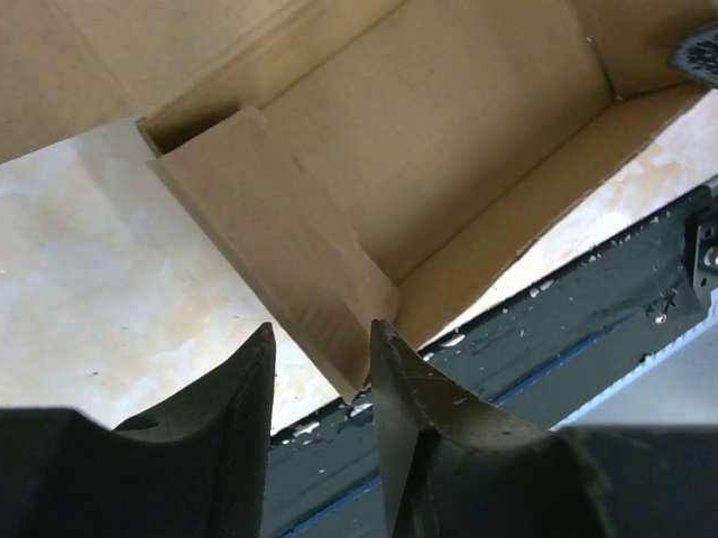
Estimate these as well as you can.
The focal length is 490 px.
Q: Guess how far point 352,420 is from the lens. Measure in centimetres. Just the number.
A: 26.1
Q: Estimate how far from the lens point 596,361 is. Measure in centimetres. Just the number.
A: 34.0
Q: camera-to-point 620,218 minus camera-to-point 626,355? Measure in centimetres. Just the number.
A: -5.2
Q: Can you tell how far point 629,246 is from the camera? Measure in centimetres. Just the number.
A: 31.4
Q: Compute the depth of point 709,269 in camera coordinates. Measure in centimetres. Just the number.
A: 35.5
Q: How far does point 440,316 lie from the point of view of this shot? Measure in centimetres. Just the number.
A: 16.9
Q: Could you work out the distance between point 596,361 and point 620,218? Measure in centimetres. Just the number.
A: 10.1
